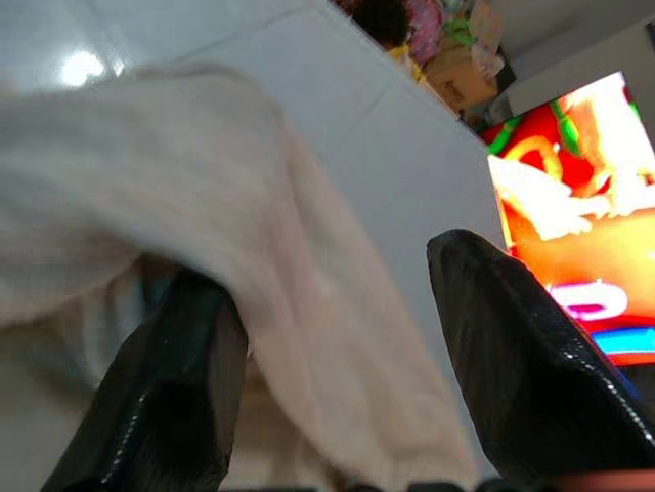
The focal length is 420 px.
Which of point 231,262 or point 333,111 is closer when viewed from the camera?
point 231,262

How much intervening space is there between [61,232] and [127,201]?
0.015 m

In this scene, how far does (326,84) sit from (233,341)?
0.343 m

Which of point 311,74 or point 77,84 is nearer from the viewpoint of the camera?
point 77,84

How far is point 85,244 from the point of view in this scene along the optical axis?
0.266 ft

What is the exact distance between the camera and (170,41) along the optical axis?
9.56 inches

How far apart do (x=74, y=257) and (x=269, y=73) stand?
0.263 m

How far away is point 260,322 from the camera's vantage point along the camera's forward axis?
83 millimetres

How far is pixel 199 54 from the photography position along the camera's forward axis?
258mm

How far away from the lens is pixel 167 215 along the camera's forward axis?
7.7cm

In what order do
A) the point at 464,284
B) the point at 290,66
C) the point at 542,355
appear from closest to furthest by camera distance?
1. the point at 542,355
2. the point at 464,284
3. the point at 290,66

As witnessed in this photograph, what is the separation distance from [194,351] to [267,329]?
0.029 metres

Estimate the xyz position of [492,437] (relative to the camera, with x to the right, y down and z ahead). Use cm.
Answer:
(2.9, 3.4, 7.1)

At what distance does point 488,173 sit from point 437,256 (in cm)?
70.3

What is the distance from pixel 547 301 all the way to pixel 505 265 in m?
0.011

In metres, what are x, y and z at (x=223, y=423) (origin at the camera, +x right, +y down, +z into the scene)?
(-0.017, 0.030, 0.069)

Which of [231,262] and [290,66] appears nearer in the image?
[231,262]

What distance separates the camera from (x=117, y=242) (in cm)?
7.8

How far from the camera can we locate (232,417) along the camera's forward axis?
0.073 m

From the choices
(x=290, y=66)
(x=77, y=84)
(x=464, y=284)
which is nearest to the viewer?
(x=464, y=284)

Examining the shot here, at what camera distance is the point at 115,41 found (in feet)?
0.701

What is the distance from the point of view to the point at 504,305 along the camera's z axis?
0.223 feet

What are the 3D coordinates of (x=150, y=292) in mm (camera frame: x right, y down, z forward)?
(-35, 10, 84)
